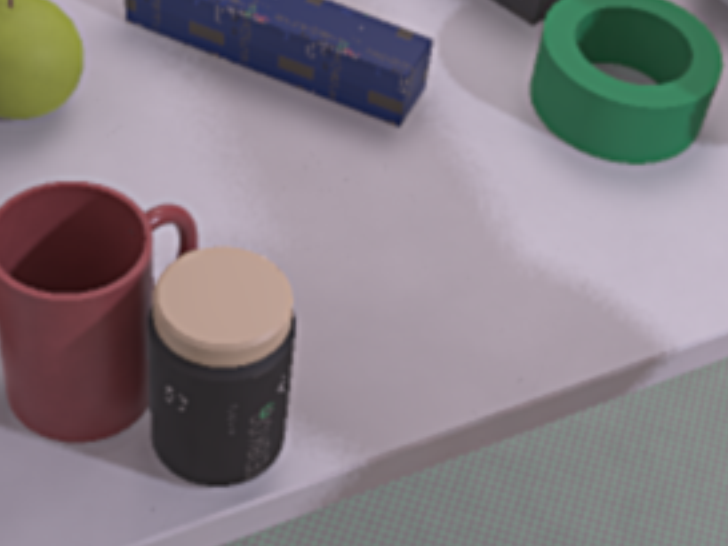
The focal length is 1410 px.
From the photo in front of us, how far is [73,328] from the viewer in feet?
2.078

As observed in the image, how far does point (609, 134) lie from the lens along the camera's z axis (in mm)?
855

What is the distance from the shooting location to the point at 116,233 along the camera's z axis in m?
0.681

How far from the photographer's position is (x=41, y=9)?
806 mm

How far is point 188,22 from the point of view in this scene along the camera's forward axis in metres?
0.885

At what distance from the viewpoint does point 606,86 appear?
0.844 m

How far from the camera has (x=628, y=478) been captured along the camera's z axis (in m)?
1.763
